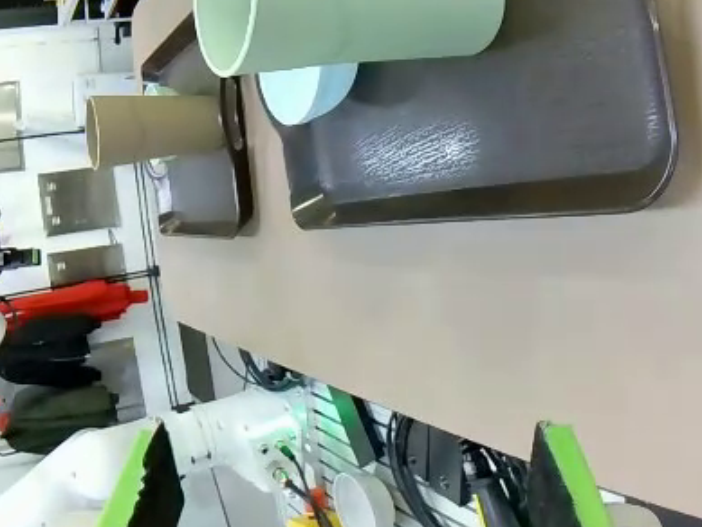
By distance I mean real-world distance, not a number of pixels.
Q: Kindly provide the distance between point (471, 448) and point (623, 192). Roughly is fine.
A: Roughly 42cm.
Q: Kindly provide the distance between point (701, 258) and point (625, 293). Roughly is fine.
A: Roughly 5cm.
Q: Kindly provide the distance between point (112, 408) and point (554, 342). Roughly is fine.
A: Roughly 414cm.
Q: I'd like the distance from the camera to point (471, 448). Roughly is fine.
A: It's about 65cm away.
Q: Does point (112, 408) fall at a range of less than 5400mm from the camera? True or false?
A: true
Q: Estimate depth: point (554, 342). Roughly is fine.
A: It's 37cm away.
